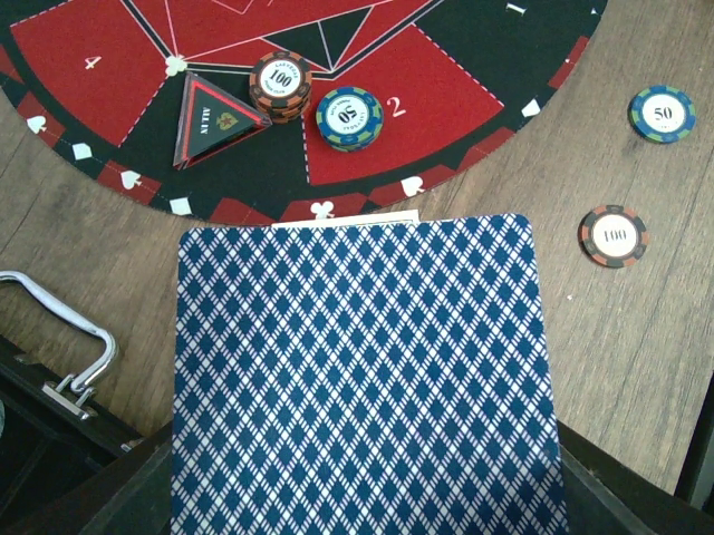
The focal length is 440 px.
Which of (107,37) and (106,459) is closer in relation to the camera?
(106,459)

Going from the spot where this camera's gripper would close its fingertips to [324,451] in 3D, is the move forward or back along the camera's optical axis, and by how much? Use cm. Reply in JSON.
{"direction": "back", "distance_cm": 2.6}

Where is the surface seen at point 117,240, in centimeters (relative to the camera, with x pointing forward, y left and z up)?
(28.7, 16.2, 2.1)

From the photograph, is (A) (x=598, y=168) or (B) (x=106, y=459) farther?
(A) (x=598, y=168)

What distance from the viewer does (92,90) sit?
0.305 metres

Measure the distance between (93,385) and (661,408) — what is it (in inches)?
13.51

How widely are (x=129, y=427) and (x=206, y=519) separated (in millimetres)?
235

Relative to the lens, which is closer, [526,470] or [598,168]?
[526,470]

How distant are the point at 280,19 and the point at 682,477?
38.7 cm

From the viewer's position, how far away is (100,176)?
293mm

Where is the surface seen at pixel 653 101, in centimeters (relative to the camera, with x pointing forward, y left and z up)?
(28.2, -19.0, 11.1)

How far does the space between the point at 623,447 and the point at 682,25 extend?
280 mm

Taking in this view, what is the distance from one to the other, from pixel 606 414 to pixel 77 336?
1.077 feet

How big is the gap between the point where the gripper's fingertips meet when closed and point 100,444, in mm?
203

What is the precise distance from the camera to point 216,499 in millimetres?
66

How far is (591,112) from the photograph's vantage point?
11.24 inches

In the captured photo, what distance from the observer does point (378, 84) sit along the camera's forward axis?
29.4cm

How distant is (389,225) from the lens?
77 mm

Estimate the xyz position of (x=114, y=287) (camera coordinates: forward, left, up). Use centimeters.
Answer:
(28.2, 16.1, -1.0)

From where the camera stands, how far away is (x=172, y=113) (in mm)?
299

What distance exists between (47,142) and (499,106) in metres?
0.310

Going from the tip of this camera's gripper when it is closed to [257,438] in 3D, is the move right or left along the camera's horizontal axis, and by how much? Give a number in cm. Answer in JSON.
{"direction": "left", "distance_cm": 1.7}

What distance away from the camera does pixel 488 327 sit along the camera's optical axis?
0.236 feet

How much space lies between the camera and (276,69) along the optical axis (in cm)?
27.7

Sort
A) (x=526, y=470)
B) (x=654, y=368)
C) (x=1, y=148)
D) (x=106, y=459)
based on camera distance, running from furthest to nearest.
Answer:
(x=1, y=148) > (x=654, y=368) > (x=106, y=459) > (x=526, y=470)

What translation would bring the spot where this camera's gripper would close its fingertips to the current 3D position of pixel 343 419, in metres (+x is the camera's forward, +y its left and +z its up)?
(-0.026, 0.004, 0.011)

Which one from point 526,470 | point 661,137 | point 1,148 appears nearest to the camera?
point 526,470
